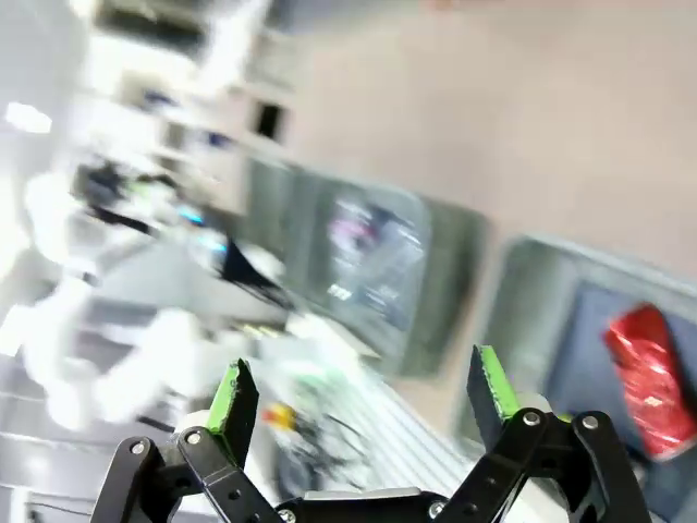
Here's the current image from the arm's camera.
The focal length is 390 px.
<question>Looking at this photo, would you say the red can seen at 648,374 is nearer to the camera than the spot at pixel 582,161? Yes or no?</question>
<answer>Yes</answer>
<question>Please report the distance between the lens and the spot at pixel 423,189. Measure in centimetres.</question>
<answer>56.6 centimetres</answer>
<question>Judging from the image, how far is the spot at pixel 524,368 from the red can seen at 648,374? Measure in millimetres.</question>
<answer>137 millimetres</answer>
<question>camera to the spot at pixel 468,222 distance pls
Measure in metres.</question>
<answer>0.449 metres</answer>
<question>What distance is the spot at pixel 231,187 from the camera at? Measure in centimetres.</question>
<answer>182.9 centimetres</answer>
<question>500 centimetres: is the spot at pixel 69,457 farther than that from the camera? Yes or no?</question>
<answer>No</answer>
